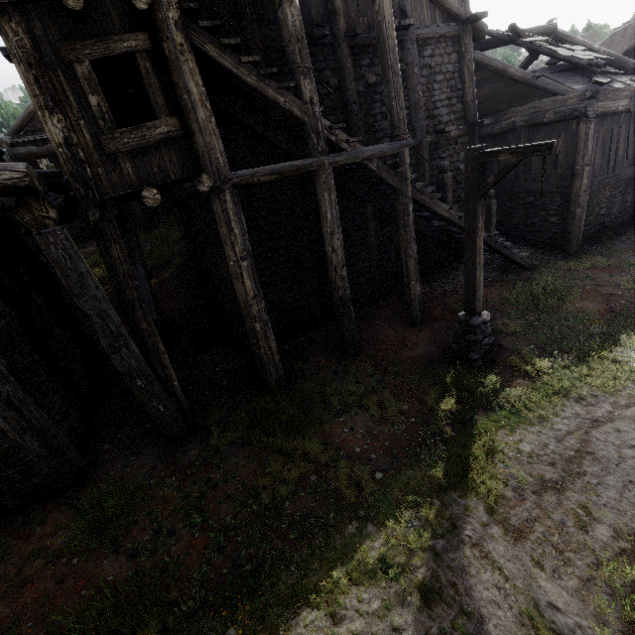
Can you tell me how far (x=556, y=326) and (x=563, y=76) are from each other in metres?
10.1

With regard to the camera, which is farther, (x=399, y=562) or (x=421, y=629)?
(x=399, y=562)

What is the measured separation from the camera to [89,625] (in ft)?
13.6

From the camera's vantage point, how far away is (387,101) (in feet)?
24.8

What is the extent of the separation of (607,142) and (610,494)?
43.8 feet

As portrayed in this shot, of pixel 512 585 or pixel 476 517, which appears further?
pixel 476 517

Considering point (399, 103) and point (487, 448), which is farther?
point (399, 103)

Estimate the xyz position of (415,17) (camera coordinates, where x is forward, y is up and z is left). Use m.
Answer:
(9.44, 8.92, -2.90)

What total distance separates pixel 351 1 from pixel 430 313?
8.97 m

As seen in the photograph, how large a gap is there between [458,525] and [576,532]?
145cm

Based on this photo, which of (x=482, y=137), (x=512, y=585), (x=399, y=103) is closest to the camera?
(x=512, y=585)

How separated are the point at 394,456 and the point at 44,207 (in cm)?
723

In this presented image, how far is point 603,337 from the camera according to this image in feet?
25.4

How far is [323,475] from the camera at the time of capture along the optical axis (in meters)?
5.65

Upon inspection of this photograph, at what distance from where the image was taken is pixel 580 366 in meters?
6.84

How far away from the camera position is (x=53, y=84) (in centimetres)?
494

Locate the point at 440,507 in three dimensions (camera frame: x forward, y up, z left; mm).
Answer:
(4742, -2838, -1830)

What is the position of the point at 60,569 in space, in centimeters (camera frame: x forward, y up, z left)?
(486, -385, 394)

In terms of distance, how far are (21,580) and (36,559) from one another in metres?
0.39

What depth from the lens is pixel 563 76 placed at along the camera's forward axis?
11766mm

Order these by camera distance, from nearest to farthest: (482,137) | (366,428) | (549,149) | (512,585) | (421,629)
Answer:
1. (421,629)
2. (512,585)
3. (549,149)
4. (366,428)
5. (482,137)

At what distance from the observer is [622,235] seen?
1302 cm

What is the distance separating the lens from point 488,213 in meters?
10.1
